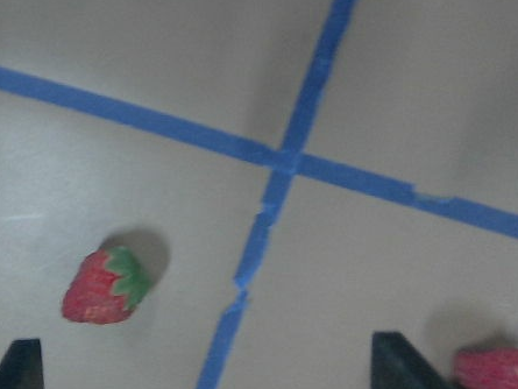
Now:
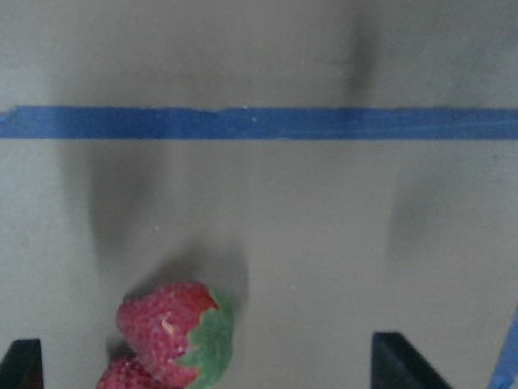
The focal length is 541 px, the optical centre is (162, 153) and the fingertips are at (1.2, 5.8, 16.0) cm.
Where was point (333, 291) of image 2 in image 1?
out of view
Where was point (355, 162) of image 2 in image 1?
out of view
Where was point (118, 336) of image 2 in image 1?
[451, 373]
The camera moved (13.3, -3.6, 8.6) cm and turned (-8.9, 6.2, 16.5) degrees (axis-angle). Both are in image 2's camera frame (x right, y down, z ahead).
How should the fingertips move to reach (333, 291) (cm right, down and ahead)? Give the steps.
Same point in image 1: out of view, so can't triangulate
Estimated depth ≈ 18.1 cm
Right of the camera = (x - centre x) * depth / focal length = (333 - 162) * 18.1 / 541 = 5.7 cm
Down from the camera = (y - centre y) * depth / focal length = (291 - 153) * 18.1 / 541 = 4.6 cm
Offset = (right, down, depth) - fingertips = (5.7, 4.6, 18.1) - (1.2, 5.8, 16.0) = (4.5, -1.2, 2.1) cm
Is that point where the fingertips would close? no
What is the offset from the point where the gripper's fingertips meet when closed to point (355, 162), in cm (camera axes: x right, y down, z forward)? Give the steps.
Same point in image 1: out of view, so can't triangulate
Estimated depth ≈ 16.2 cm
Right of the camera = (x - centre x) * depth / focal length = (355 - 162) * 16.2 / 541 = 5.8 cm
Down from the camera = (y - centre y) * depth / focal length = (162 - 153) * 16.2 / 541 = 0.3 cm
Offset = (right, down, depth) - fingertips = (5.8, 0.3, 16.2) - (1.2, 5.8, 16.0) = (4.6, -5.5, 0.2) cm
Is that point where the fingertips would close? no
